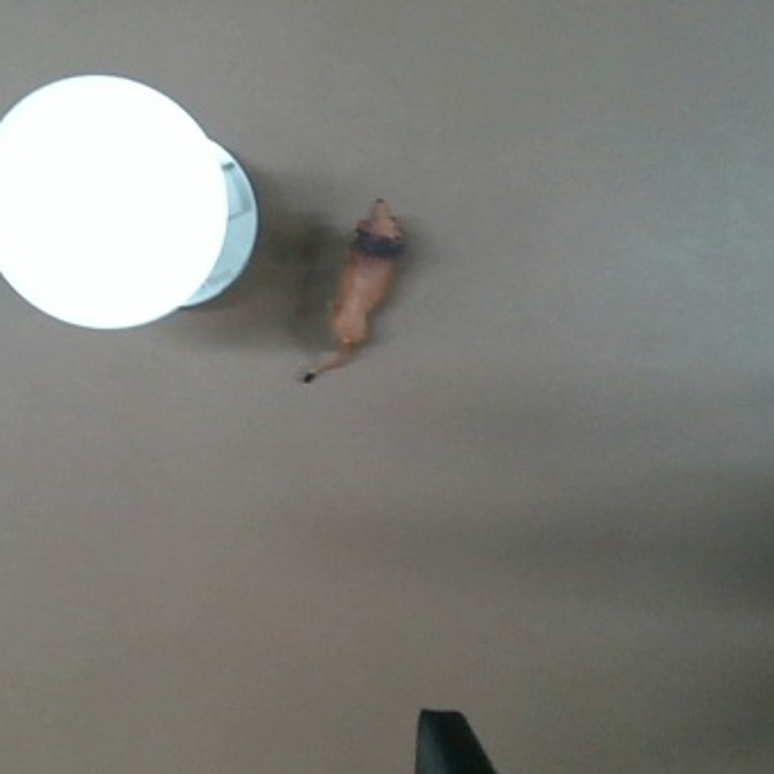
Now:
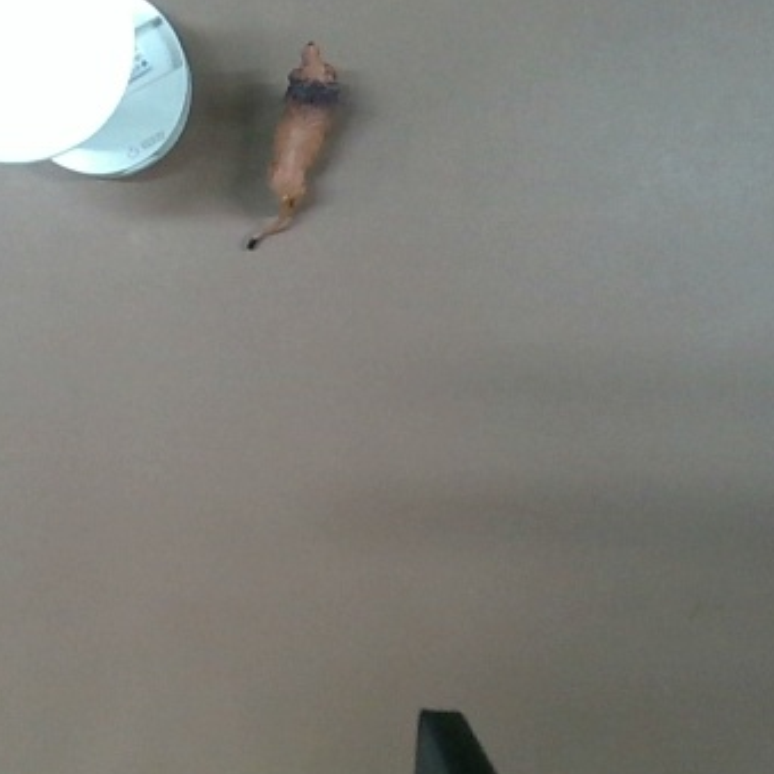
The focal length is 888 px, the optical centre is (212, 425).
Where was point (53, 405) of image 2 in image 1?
[103, 522]
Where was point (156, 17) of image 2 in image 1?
[229, 161]
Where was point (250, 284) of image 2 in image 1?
[304, 415]
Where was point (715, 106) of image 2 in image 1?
[765, 269]
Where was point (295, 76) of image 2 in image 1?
[363, 229]
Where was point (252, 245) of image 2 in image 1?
[308, 379]
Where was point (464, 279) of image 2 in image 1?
[514, 422]
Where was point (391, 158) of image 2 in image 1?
[448, 302]
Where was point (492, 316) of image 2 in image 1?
[540, 458]
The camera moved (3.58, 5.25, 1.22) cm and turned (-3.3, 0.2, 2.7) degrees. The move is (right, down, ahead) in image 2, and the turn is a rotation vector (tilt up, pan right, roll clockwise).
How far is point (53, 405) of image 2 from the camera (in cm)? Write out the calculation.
Same point in image 1: (103, 522)
Lens distortion: small
Without the rotation = (103, 522) rotated by (3.3, -0.2, -2.7) degrees = (104, 476)
Shift in y = 476 - 405 = 71 px
Pixels from centre = 476 - 425 = 51 px
Depth = (focal length * move down - pixels from centre * move ahead) / shift = (888 * 5.25 - 51 * 1.22) / 71 = (4662 - 62.22) / 71 = 4599.78 / 71 = 64.8 cm
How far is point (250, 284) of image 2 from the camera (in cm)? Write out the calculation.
Same point in image 1: (304, 415)
Lens distortion: small
Without the rotation = (304, 415) rotated by (3.3, -0.2, -2.7) degrees = (299, 360)
Shift in y = 360 - 284 = 76 px
Pixels from centre = 360 - 425 = -65 px
Depth = (focal length * move down - pixels from centre * move ahead) / shift = (888 * 5.25 - (-65) * 1.22) / 76 = (4662 - (-79.3)) / 76 = 4741.3 / 76 = 62.4 cm
